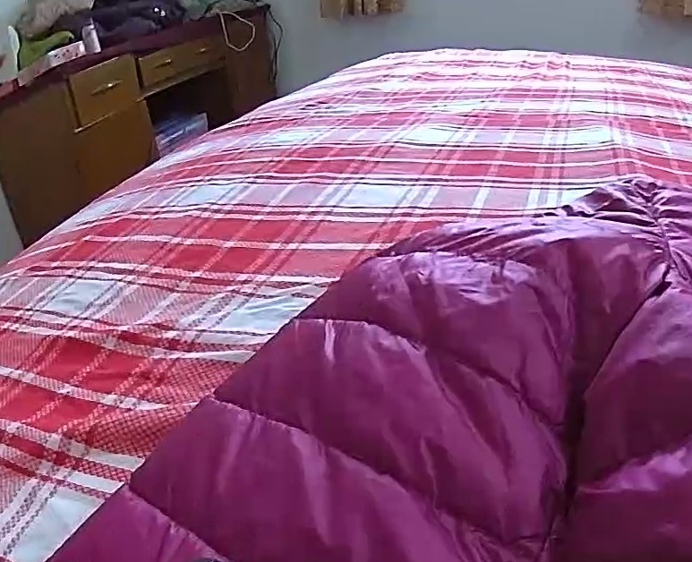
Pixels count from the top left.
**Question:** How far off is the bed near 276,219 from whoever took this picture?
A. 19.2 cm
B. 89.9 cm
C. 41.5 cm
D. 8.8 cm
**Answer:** C

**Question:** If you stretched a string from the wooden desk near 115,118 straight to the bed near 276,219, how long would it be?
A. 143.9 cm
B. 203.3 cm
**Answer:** A

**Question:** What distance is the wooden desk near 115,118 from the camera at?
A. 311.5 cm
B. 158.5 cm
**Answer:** B

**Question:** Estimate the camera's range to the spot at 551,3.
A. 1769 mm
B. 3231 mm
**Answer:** A

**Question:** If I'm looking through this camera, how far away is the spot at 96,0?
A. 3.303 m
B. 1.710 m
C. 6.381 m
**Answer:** B

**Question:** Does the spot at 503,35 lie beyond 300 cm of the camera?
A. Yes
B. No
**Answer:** B

